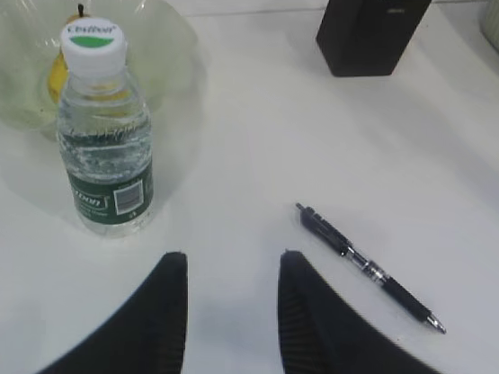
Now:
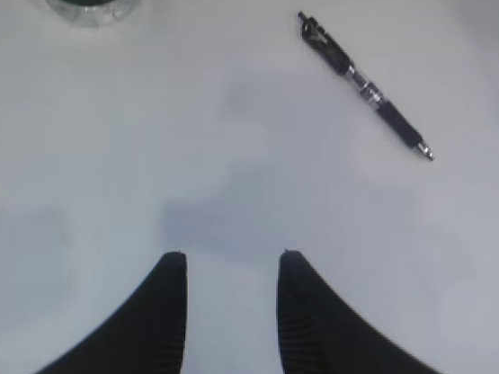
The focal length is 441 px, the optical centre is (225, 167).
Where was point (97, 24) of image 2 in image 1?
[124, 234]
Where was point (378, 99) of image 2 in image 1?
[380, 276]
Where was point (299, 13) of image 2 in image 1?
[297, 204]
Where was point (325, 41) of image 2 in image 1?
[323, 226]
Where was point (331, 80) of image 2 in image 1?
[334, 261]
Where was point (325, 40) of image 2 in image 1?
[322, 224]
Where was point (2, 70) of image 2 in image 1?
[43, 285]
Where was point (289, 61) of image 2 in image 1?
[293, 247]
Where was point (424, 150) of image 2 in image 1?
[434, 323]
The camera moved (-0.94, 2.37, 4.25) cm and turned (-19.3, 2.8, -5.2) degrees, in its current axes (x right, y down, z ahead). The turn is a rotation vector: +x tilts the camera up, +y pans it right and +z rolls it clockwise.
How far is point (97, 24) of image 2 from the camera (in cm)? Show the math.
Match in image 1: (124, 234)
Lens distortion: small
Corrected for the turn = (124, 234) rotated by (19.3, -2.8, 5.2) degrees = (101, 73)
Parallax in y = 73 - 24 = 49 px
Pixels from centre = 73 - 167 = -94 px
Depth = (focal length * move down - pixels from centre * move ahead) / parallax = (441 * 2.37 - (-94) * 4.25) / 49 = (1045.17 - (-399.5)) / 49 = 1444.67 / 49 = 29.5 cm
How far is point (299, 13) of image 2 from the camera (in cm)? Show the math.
Match in image 1: (297, 204)
Lens distortion: small
Corrected for the turn = (297, 204) rotated by (19.3, -2.8, 5.2) degrees = (280, 59)
Parallax in y = 59 - 13 = 46 px
Pixels from centre = 59 - 167 = -108 px
Depth = (focal length * move down - pixels from centre * move ahead) / parallax = (441 * 2.37 - (-108) * 4.25) / 46 = (1045.17 - (-459)) / 46 = 1504.17 / 46 = 32.7 cm
